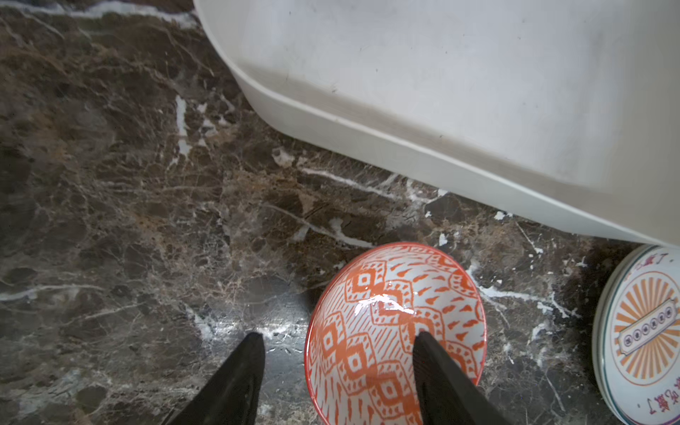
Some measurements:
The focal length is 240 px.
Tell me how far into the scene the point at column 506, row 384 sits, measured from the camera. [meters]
About 0.226 m.
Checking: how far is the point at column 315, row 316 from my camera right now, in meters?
About 0.129 m.
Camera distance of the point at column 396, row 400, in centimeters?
About 16.8 cm.
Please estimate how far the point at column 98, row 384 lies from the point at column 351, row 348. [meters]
About 0.173 m.
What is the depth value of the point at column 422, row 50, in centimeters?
About 20.1 cm.
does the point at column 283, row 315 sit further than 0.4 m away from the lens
Nope.
